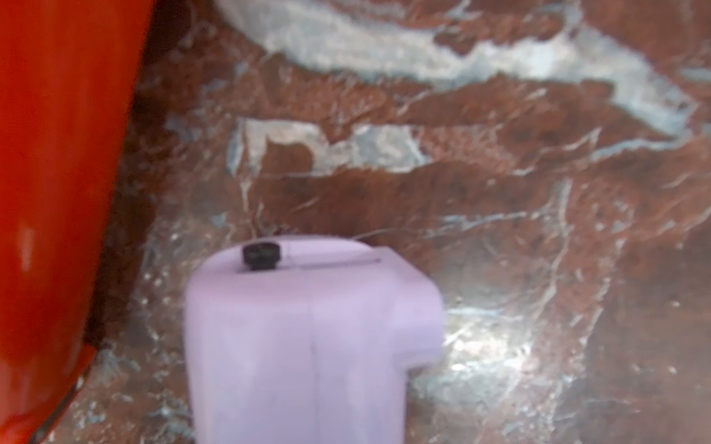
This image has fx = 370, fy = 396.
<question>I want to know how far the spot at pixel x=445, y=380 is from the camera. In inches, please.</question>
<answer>3.4 inches</answer>
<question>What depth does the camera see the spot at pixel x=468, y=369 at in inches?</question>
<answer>3.4 inches</answer>
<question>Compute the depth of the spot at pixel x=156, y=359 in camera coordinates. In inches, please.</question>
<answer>3.1 inches</answer>
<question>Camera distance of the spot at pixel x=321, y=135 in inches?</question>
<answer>2.8 inches</answer>
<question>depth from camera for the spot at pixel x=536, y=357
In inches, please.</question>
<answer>3.4 inches</answer>
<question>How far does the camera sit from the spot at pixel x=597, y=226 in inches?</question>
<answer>3.1 inches</answer>
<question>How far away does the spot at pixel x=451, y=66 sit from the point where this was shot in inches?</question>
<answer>2.7 inches</answer>
